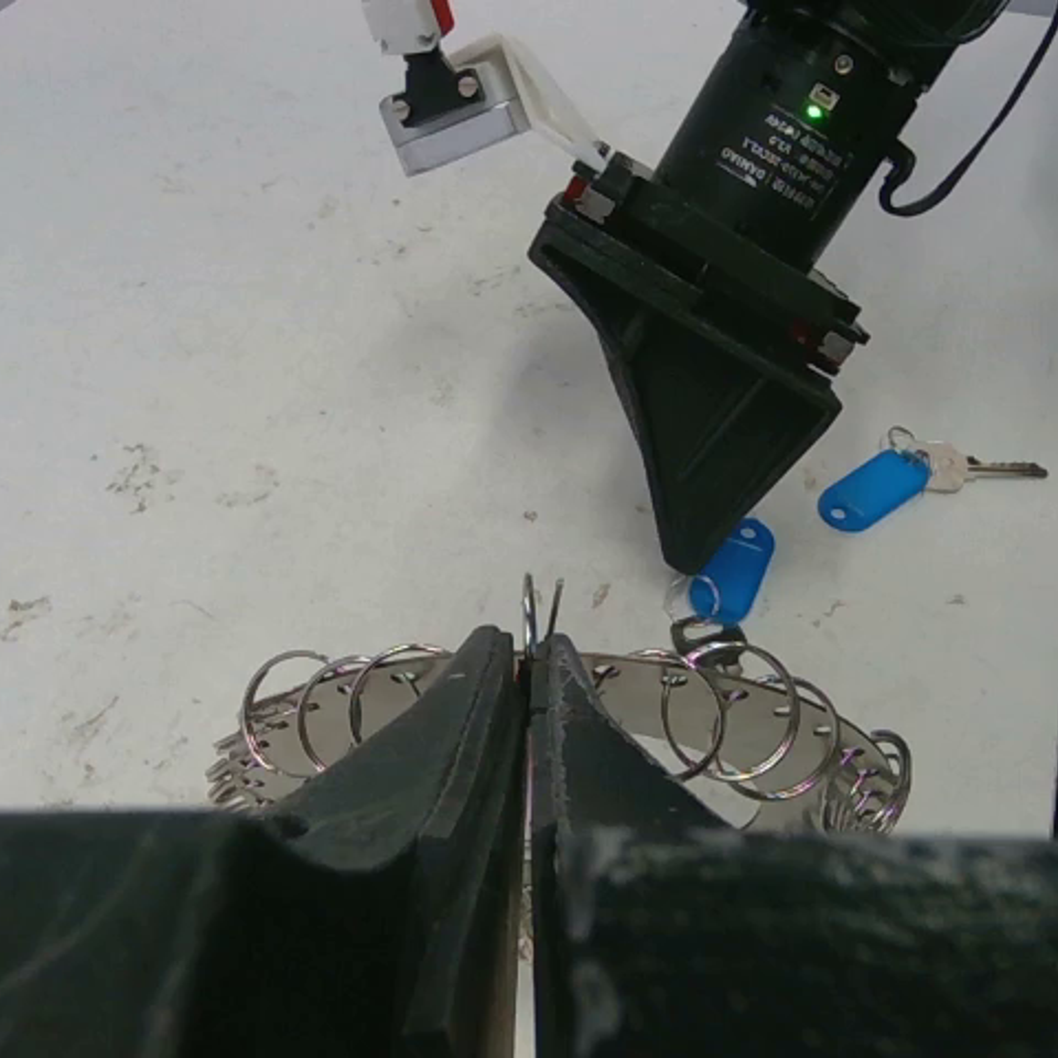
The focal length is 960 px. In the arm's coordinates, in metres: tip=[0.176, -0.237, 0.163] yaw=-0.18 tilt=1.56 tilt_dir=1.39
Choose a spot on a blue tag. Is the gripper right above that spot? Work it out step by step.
Blue tag: at (737, 567)
Where the gripper would land: (552, 940)
Gap right in the picture: about 0.065 m
Gap up in the picture: about 0.126 m
Picture right, in the arm's axes = (cos(yaw), sin(yaw)) = (cos(-0.18), sin(-0.18)) = (0.984, -0.179)
Picture up, in the arm's axes = (-sin(yaw), cos(yaw)) = (0.179, 0.984)
Move = gap right * picture right + gap up * picture up = 0.065 * (0.984, -0.179) + 0.126 * (0.179, 0.984) = (0.087, 0.112) m
New position = tip + move = (0.176, -0.237) + (0.087, 0.112) = (0.263, -0.125) m
Length of the move = sqrt(0.087^2 + 0.112^2) = 0.142 m
Lined up (within 0.02 m)? 0.142 >= 0.02, so no
